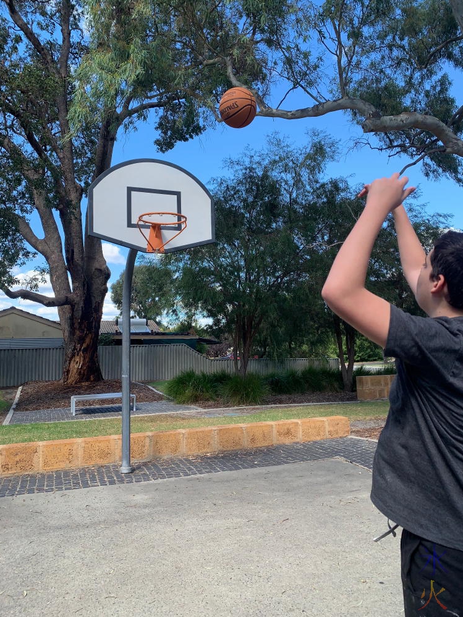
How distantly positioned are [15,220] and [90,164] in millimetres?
4572

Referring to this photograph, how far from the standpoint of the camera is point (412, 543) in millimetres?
1551

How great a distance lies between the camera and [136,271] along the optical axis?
42824 millimetres

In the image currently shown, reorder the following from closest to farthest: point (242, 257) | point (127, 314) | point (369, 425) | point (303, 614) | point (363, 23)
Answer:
point (303, 614), point (127, 314), point (369, 425), point (363, 23), point (242, 257)

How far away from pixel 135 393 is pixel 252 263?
6706mm

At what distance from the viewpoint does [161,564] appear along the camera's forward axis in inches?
150

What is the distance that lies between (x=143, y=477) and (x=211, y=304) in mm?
9694

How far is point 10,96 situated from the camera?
13.1m

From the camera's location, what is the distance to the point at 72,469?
22.1 feet

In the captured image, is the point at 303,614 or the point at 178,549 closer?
the point at 303,614

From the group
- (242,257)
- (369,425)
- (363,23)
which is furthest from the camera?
(242,257)

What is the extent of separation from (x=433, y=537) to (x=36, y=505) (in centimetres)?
478

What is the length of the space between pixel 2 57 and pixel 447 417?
1507 centimetres

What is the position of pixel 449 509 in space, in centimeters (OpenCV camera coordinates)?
(65, 60, 152)

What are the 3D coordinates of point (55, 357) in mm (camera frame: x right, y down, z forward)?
(-8488, 2393, 24576)

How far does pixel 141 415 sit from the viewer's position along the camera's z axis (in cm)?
1266

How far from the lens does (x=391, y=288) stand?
55.6ft

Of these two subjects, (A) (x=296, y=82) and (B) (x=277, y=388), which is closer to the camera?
(A) (x=296, y=82)

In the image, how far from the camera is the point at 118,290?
55269mm

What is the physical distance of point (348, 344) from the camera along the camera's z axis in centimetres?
1892

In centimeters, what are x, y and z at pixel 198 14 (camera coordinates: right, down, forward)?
(-87, -767, 1328)

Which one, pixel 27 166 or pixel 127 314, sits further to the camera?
pixel 27 166

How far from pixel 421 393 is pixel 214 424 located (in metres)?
8.27
